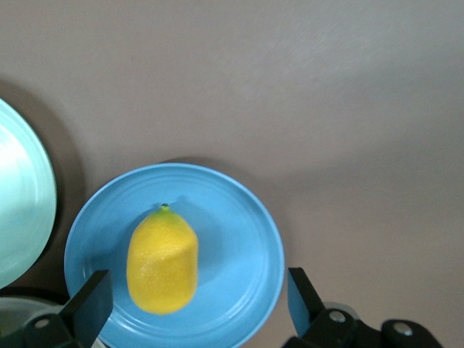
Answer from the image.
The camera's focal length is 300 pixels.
Should a rope on the lemon be pulled rightwards to centre it in the frame?
(A) yes
(B) no
A
Suppose a toy car drives from the lemon straight to the photo's left side. Does it have to cross the middle of the photo?
(A) no
(B) yes
A
